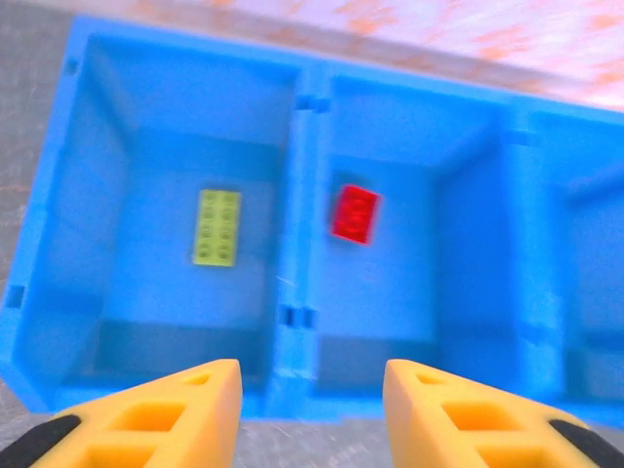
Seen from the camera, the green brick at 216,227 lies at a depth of 31.6 centimetres.
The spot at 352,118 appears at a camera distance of 30.1 centimetres.
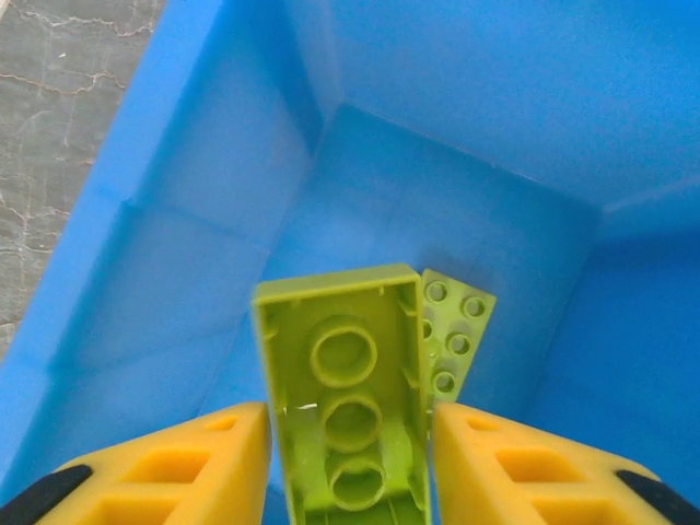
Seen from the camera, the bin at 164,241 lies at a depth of 10.2 centimetres.
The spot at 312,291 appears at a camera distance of 8.6 centimetres.
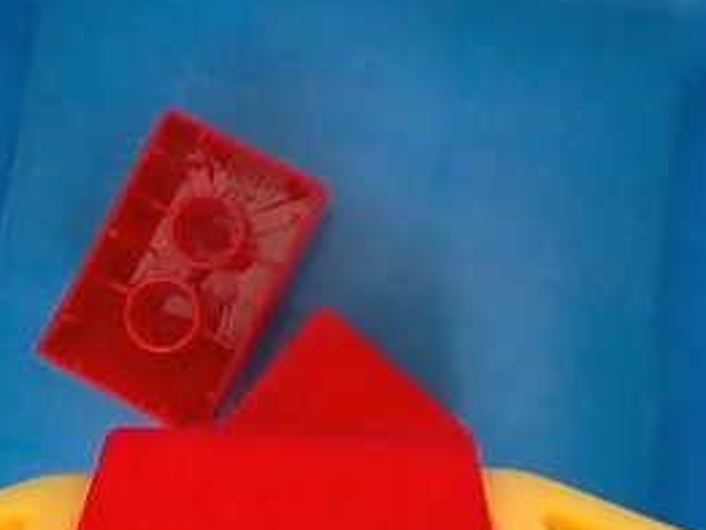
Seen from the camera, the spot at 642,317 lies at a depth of 20.2 centimetres.
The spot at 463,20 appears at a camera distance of 20.5 centimetres.
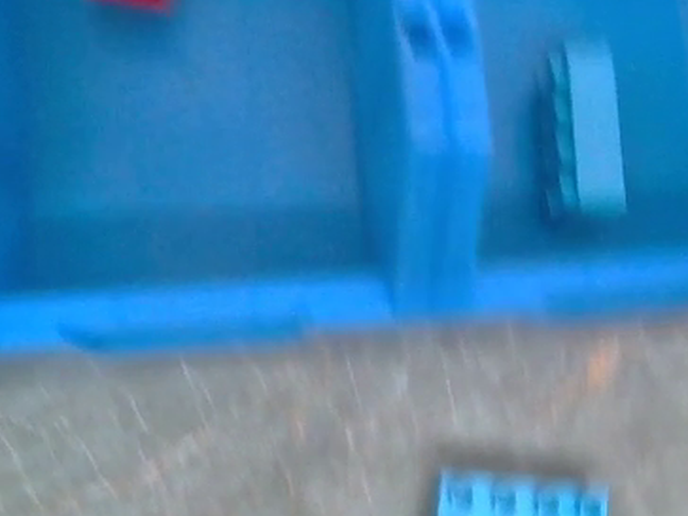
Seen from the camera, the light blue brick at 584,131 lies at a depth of 28.1 centimetres.
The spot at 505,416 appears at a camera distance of 28.6 centimetres.
